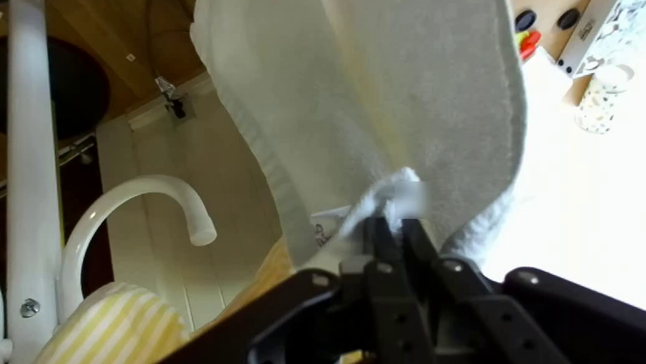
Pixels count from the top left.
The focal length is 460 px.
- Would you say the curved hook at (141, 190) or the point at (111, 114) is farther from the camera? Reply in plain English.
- The point at (111, 114), it's more distant.
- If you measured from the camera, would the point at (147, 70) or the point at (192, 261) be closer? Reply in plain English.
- That would be the point at (192, 261).
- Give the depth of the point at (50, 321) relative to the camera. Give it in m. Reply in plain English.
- Depth: 0.313 m.
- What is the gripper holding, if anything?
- a pale grey cloth
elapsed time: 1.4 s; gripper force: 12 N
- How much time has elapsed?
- 1.4 s
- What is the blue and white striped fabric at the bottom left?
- The striped fabric at the bottom left is yellow and white, not blue and white.
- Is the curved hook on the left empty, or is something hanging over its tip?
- The tip of the hook is empty.
